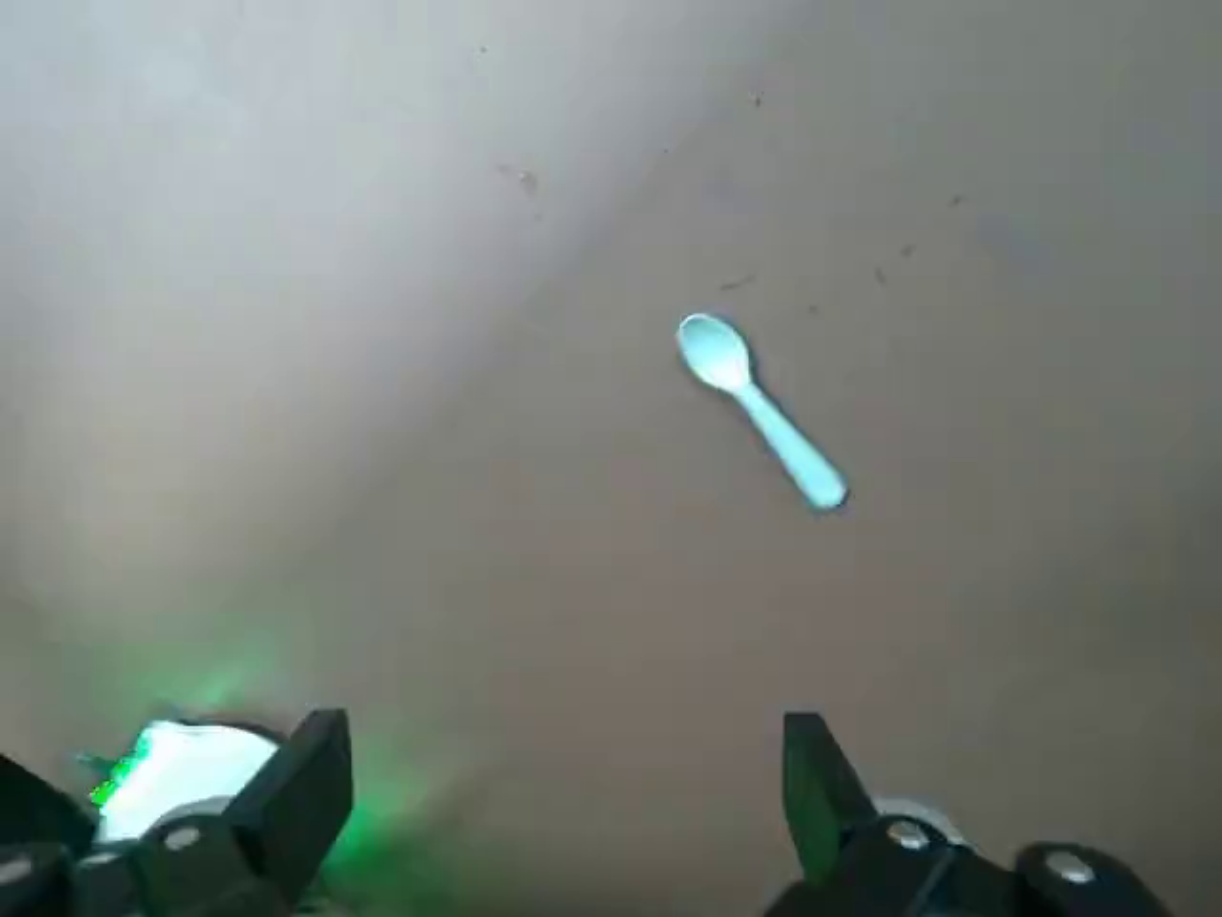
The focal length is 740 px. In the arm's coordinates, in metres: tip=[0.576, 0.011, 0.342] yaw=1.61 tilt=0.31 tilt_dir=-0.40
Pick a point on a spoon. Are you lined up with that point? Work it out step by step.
Spoon: pixel (715, 352)
Going straight down, the gripper lands at: (673, 342)
Offset right in the image: about 0.026 m
Offset up in the image: about -0.005 m
Image right, in the arm's axes = (cos(yaw), sin(yaw)) = (cos(1.61), sin(1.61)) = (-0.039, 0.999)
Image up, in the arm's axes = (-sin(yaw), cos(yaw)) = (-0.999, -0.039)
Move = offset right * image right + offset up * image up = 0.026 * (-0.039, 0.999) + (-0.005) * (-0.999, -0.039) = (0.004, 0.026) m
New position = tip + move = (0.576, 0.011) + (0.004, 0.026) = (0.580, 0.037) m
Distance to move = sqrt(0.004^2 + 0.026^2) = 0.026 m
Lined up (within 0.02 m)? 0.026 >= 0.02, so no
